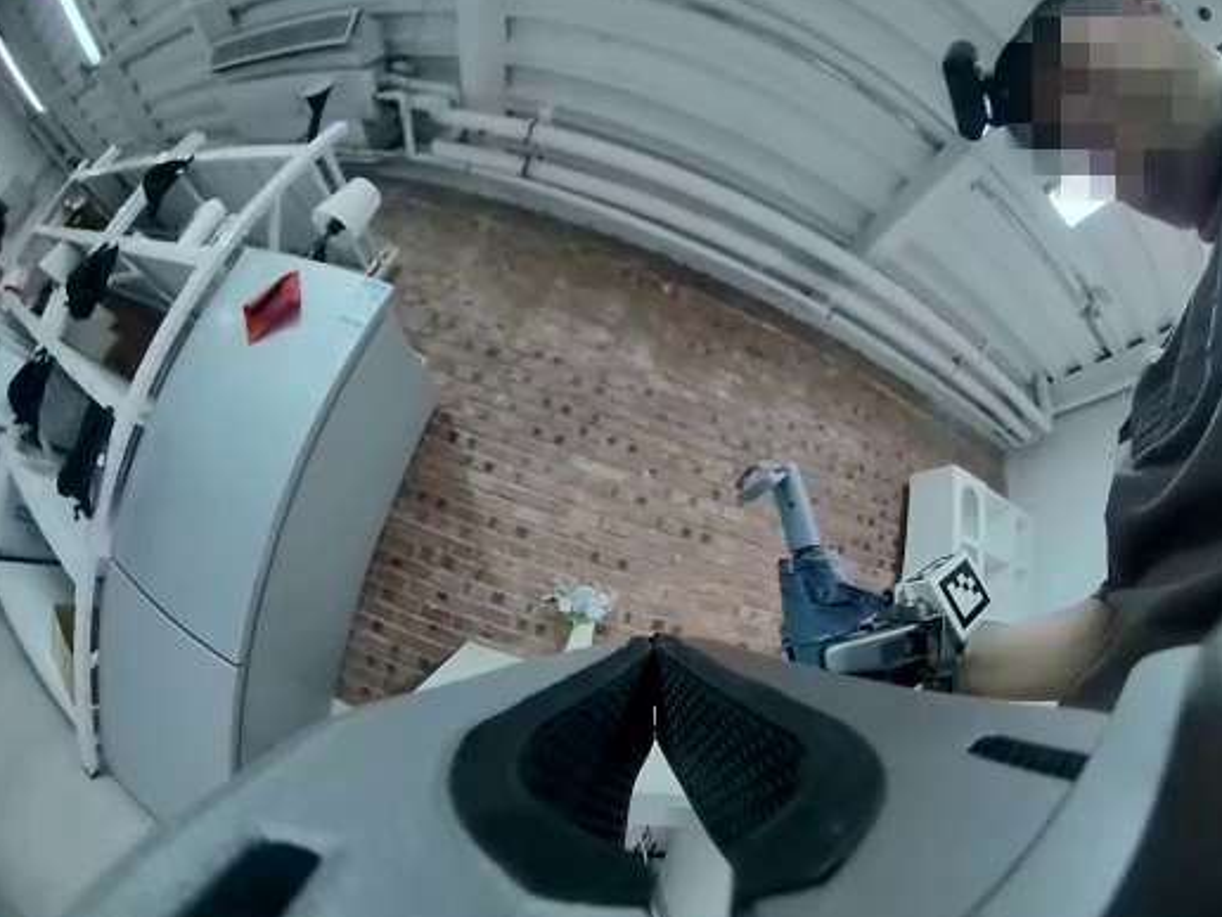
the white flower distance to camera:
40.5 inches
